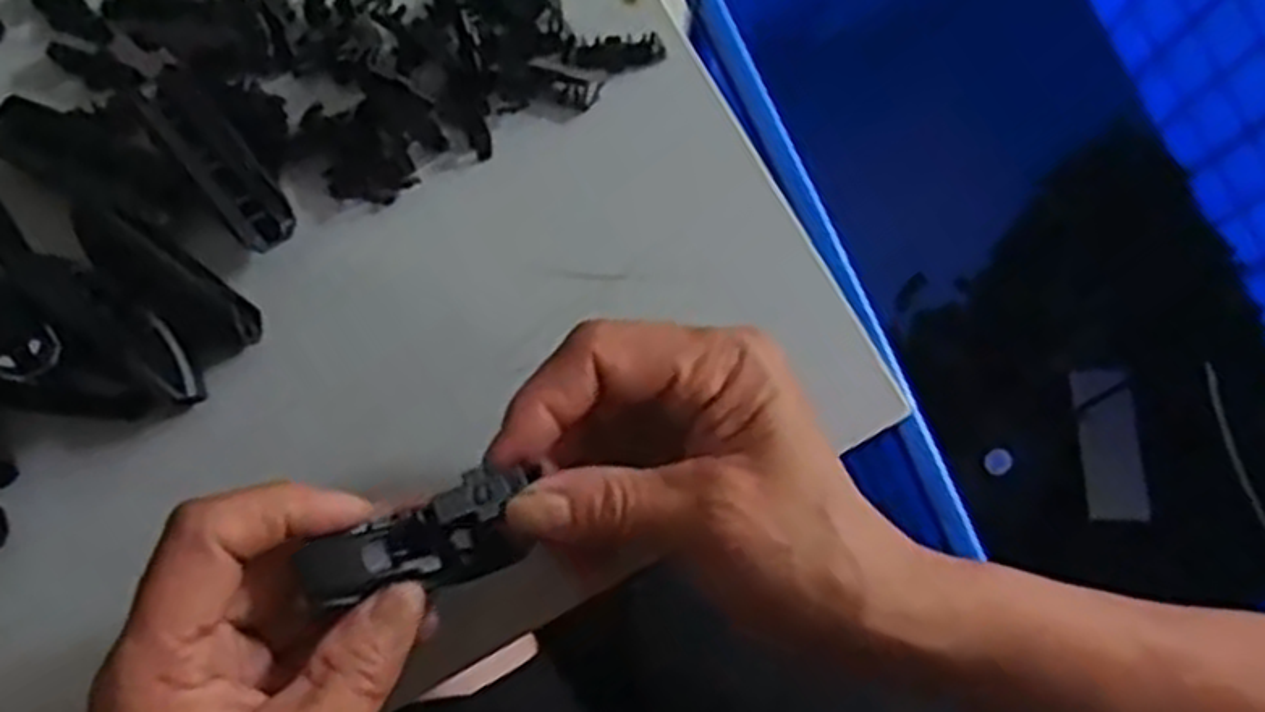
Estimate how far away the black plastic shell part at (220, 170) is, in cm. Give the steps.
Edge pixels: (158, 76), (288, 239)
Actual size: about 6.9 cm
Size in the image = sqrt((288 - 158)^2 + (239 - 76)^2) = 208 px
Focal length: about 1130 px
Depth = focal length * actual size / size in the image = 1130 * 6.9 / 208 = 37.5 cm
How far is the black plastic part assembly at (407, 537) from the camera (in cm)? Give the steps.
Edge pixels: (300, 582), (539, 475)
Actual size: about 7.0 cm
Size in the image = sqrt((539 - 300)^2 + (582 - 475)^2) = 262 px
Depth = focal length * actual size / size in the image = 1130 * 7.0 / 262 = 30.2 cm
